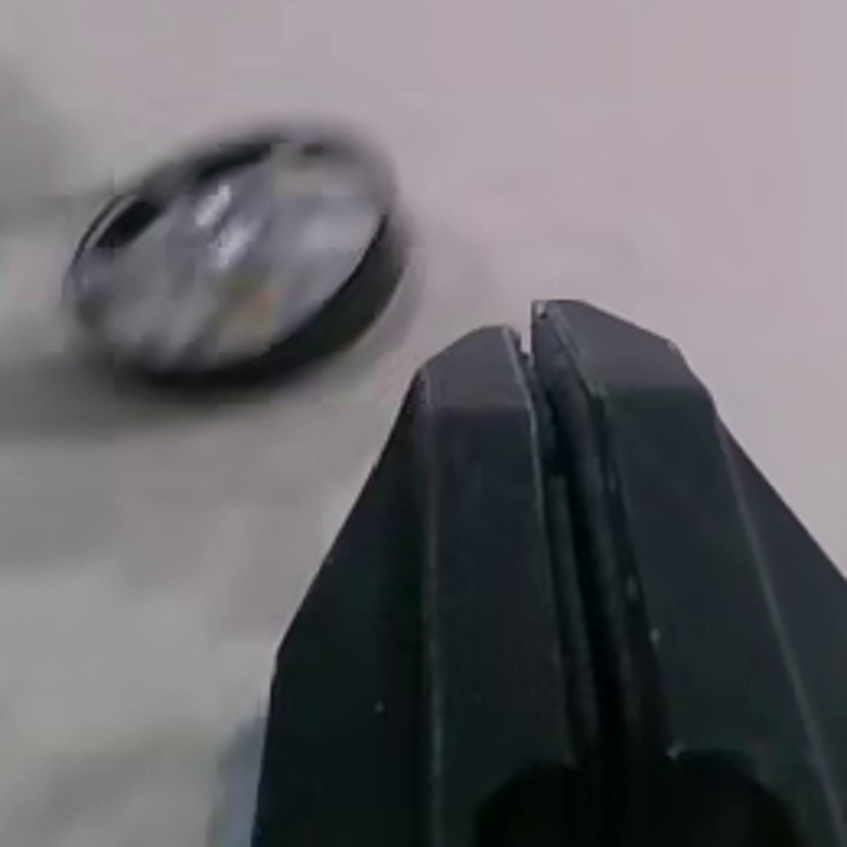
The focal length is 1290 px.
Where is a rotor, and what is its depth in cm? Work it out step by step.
Location: (239, 252)
Opposite edges: (72, 321), (395, 206)
Apparent size = √((395 - 72)² + (321 - 206)²) = 343 px
True size ≈ 7.7 cm
Distance = focal length · true size / apparent size = 1290 · 7.7 / 343 = 29.0 cm
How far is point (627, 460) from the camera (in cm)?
7.2
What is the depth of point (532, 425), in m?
0.08
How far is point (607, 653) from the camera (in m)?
0.06
